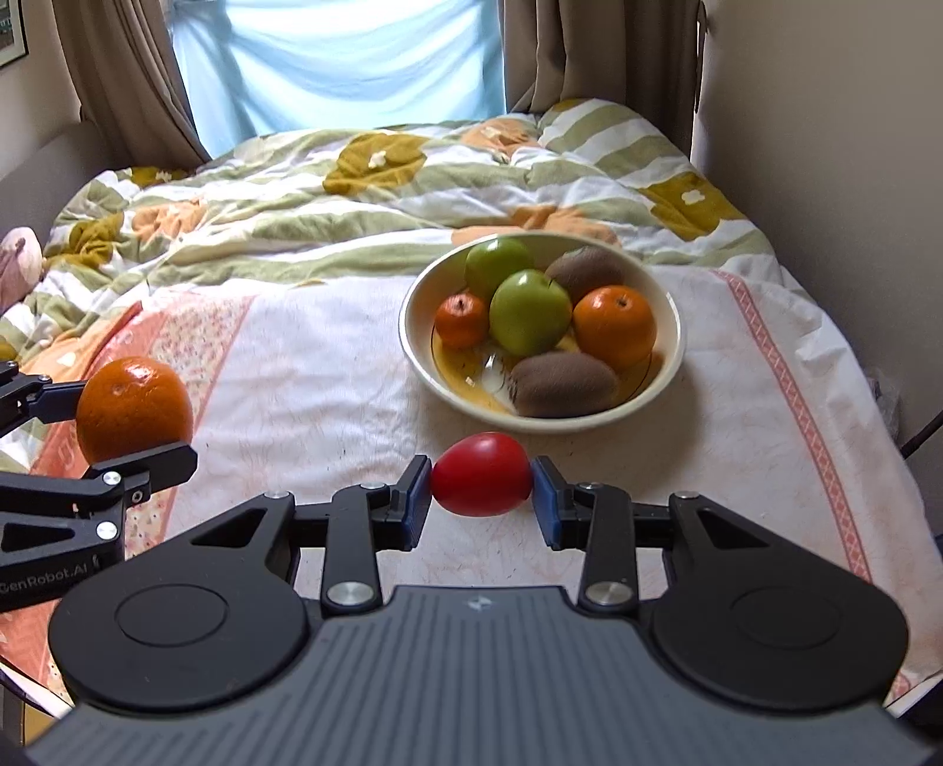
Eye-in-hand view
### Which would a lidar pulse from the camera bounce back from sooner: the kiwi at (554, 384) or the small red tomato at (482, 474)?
The small red tomato

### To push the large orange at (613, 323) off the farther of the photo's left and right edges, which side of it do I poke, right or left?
Right

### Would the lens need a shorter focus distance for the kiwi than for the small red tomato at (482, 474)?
No

